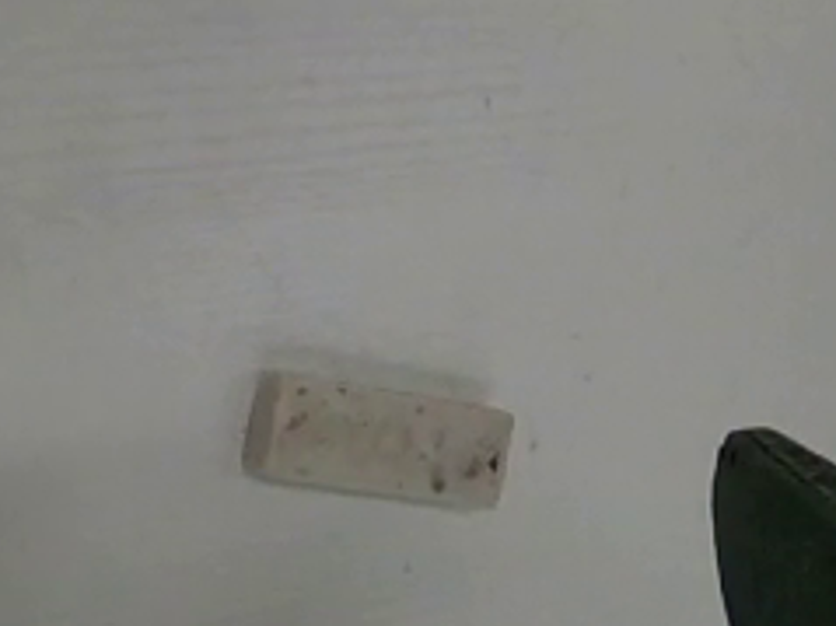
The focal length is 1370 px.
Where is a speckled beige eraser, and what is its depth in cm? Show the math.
Pixel: (376, 438)
Edges: (371, 494), (386, 390)
Size in the image = √((386 - 371)² + (494 - 390)²) = 105 px
True size ≈ 2.0 cm
Distance = focal length · true size / size in the image = 1370 · 2.0 / 105 = 26.1 cm
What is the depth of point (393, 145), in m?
0.28
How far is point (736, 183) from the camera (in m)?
0.32
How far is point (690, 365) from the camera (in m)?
0.32
